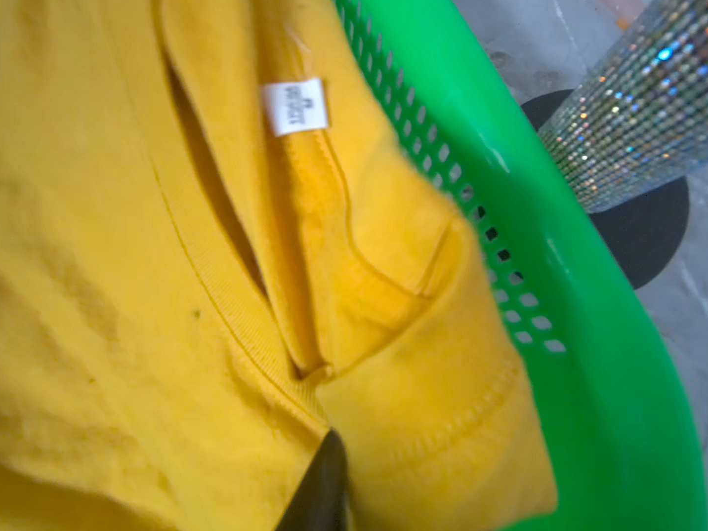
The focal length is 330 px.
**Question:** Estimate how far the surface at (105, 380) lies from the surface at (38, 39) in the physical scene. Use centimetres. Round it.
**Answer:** 12 centimetres

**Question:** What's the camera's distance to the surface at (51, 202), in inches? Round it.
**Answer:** 5 inches

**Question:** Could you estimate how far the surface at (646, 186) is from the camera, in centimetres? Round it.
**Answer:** 9 centimetres

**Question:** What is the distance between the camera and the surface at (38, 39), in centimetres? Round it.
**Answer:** 13 centimetres

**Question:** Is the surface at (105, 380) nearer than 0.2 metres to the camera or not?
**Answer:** Yes

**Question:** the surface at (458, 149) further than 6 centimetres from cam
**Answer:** Yes

